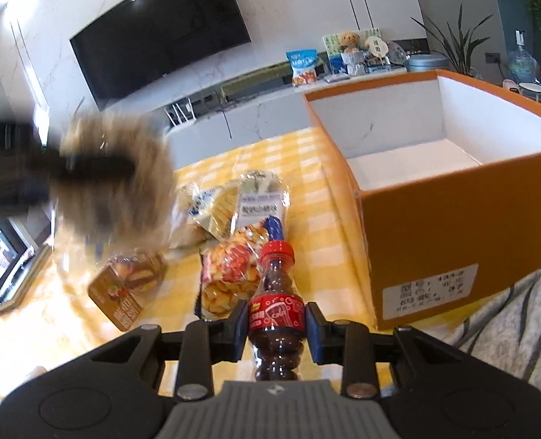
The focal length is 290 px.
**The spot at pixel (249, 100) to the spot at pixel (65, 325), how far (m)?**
1.69 m.

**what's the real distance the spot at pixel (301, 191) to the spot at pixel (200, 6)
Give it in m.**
1.68 m.

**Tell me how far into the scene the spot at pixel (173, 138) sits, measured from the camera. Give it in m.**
1.73 m.

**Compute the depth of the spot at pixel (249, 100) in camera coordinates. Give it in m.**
1.72 m.

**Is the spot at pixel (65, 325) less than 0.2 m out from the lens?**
No.

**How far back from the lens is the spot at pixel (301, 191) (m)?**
0.38 m.

